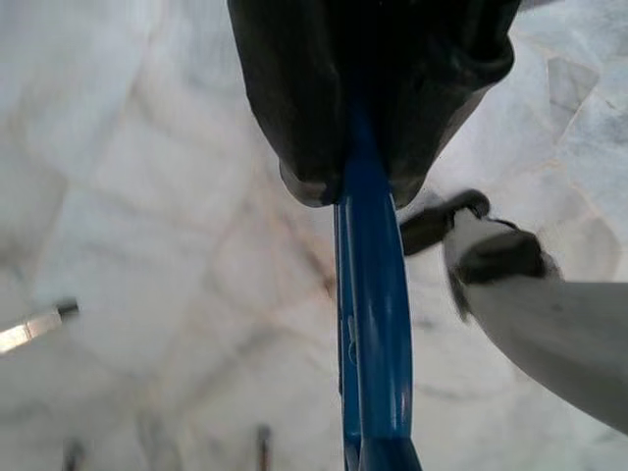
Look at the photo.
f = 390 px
> Give me the depth of the spot at [225, 209]. (in inches)
About 27.6 inches
> Which is at a greater distance from the camera, the spot at [60, 99] or the spot at [369, 183]?
The spot at [60, 99]
> Please report how much more distance separates the camera from the spot at [272, 387] than from the spot at [485, 283]. (in inches)
About 18.9 inches
> Judging from the image, how far is the spot at [369, 183] from the spot at [272, 387] in inches?
About 31.7 inches
> Estimate how far the spot at [225, 209] lies from the spot at [60, 99] in the physical scene. (in inches)
About 13.0 inches
> Judge whether the spot at [202, 193] lies more than 40 inches away from the camera. Reply YES or NO.
NO
> Looking at this photo, what's the depth of the spot at [562, 61] in inches?
About 25.8 inches
